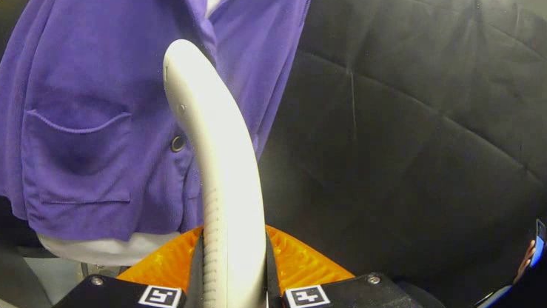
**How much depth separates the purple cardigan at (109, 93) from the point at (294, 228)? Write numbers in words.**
twenty-four inches

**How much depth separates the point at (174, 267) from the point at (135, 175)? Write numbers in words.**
eight inches

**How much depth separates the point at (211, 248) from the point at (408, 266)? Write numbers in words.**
twenty inches

